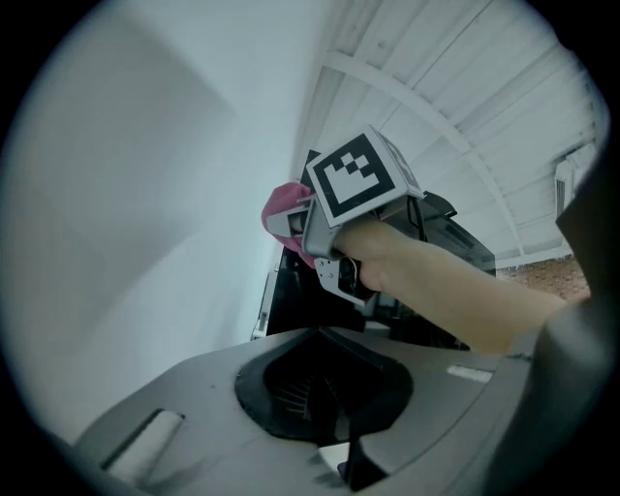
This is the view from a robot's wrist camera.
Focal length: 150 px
What's the straight distance from the surface at (392, 246) over to the surface at (350, 268) (m)? Roughly is fine. -> roughly 0.05 meters
From the camera's point of view, is the surface at (350, 268) or the surface at (330, 201) farther away? -> the surface at (350, 268)
Tell me the distance between the camera and the surface at (314, 228). I need it in m. Roughly is fine. -> roughly 0.14 meters
